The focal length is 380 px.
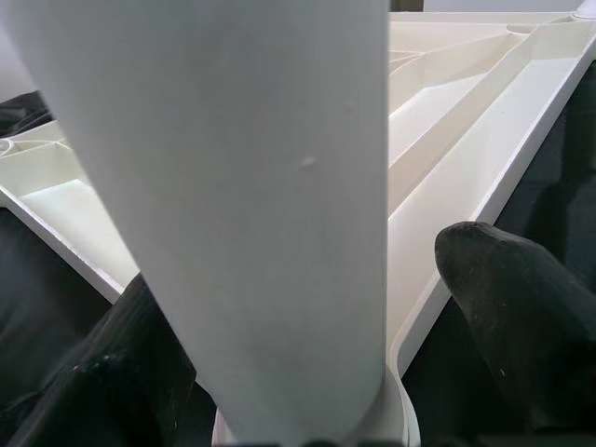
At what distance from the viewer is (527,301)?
6.7 cm

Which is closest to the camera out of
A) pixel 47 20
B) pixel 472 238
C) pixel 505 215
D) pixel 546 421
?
pixel 47 20

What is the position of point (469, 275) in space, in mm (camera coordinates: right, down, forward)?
(37, 12, 82)

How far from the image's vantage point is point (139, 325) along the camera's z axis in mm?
63

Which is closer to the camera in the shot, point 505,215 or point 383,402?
point 383,402

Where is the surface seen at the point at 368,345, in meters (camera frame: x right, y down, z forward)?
(0.013, 0.024, 0.070)

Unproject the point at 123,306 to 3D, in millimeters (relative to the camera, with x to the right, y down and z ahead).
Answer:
(-32, 16, 68)

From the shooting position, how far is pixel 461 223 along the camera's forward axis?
98mm

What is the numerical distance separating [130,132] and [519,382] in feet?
0.26

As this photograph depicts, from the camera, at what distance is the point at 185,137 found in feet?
0.17

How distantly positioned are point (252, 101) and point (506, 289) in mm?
58

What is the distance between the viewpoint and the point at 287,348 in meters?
0.06

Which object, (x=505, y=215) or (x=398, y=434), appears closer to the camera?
(x=398, y=434)

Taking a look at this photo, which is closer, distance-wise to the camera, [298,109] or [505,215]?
[298,109]

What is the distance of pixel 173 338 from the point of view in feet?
0.22

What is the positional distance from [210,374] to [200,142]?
43 mm

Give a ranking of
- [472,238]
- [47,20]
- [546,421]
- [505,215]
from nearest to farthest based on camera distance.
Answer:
[47,20] < [546,421] < [472,238] < [505,215]

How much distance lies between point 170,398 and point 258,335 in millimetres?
20

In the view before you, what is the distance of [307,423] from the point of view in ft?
0.22

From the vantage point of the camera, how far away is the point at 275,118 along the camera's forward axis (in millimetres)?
49

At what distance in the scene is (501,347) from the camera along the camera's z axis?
72mm

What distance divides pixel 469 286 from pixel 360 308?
1.29 inches
